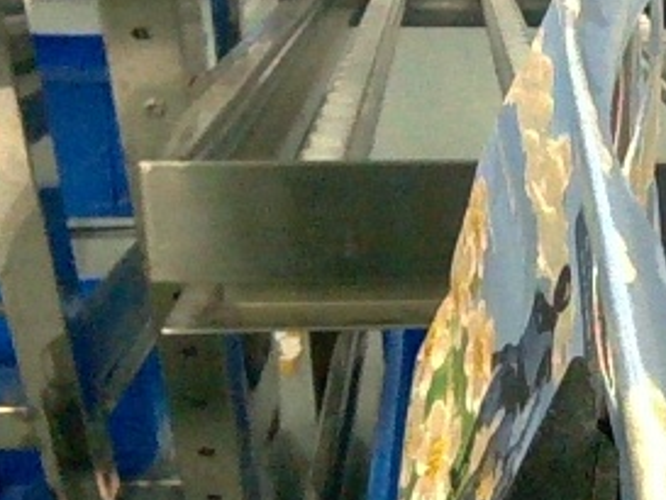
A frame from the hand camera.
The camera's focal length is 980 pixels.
Input: Using depth, how far is the spot at (47, 350) from the spot at (142, 20)? [inches] Round it. Reply in plain English.
Output: ~10 inches
Input: how far is it the spot at (215, 115) to the spot at (179, 6)
[inches] Round it. Reply in plain English.
Output: Straight line: 3 inches.
Input: Tell me by how much the spot at (45, 391) is farther from the camera than the spot at (215, 115). [inches] Round it. Reply in plain English.
Output: 5 inches behind.
Input: depth of the spot at (142, 20)
[inches] Round it. Reply in plain English.
Output: The spot at (142, 20) sits about 25 inches away.
